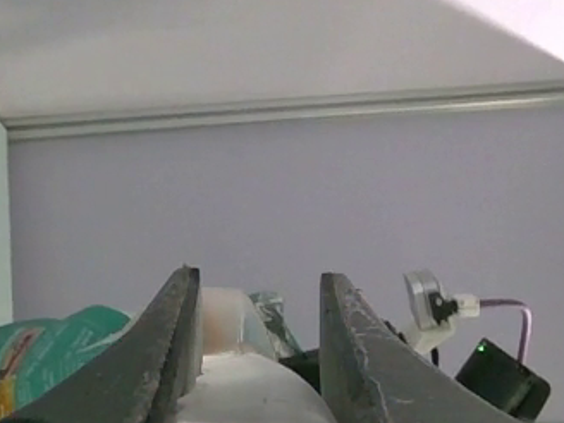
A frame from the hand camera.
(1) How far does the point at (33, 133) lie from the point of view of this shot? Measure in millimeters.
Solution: 1080 mm.
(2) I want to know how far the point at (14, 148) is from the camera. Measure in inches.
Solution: 42.7 in.
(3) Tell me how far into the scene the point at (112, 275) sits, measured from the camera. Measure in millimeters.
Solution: 1065 mm.
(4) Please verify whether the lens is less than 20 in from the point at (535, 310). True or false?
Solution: False.
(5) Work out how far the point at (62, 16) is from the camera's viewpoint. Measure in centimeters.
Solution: 78.2 cm.
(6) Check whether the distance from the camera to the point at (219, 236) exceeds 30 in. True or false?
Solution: True.
